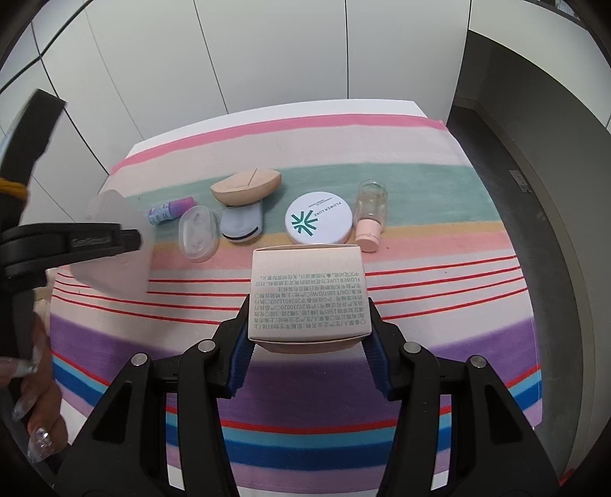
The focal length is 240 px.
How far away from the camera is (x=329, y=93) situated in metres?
0.723

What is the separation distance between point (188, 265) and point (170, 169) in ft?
0.544

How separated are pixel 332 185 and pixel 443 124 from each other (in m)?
0.227

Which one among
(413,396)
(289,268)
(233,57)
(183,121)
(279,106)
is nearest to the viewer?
(413,396)

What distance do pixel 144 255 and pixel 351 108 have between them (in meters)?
0.327

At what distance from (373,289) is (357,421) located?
0.099 metres

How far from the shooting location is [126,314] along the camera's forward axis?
0.571ft

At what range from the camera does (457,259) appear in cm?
17.5

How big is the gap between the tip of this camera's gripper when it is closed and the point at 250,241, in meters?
0.097

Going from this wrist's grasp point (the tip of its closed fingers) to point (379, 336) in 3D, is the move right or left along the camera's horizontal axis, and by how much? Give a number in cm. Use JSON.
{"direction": "right", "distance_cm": 2.6}

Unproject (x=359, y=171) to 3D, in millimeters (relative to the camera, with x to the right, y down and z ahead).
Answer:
(55, -73, 235)

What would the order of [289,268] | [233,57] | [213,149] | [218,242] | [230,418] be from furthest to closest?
[233,57] > [213,149] > [218,242] > [230,418] > [289,268]

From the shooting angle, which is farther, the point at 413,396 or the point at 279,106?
the point at 279,106

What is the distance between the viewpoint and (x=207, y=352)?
0.226ft

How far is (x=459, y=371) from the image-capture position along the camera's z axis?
6.1cm

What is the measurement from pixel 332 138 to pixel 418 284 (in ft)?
0.649

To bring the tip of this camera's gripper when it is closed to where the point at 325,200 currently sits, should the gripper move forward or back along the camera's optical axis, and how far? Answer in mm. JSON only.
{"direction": "forward", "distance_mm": 70}

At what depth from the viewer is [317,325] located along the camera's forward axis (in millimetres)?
87

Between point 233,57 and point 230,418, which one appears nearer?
point 230,418

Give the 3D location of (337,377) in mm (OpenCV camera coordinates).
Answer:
(21, 93, 141)

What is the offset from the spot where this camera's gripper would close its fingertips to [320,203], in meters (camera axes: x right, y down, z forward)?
(0.011, -0.069, 0.069)

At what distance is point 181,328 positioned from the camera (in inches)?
6.54

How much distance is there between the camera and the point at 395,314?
0.159 m

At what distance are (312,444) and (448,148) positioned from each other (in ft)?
1.133

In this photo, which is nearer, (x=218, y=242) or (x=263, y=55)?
(x=218, y=242)

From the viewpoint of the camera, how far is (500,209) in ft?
2.335

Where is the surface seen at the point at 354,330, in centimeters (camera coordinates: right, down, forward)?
(1.8, 3.4, 8.5)
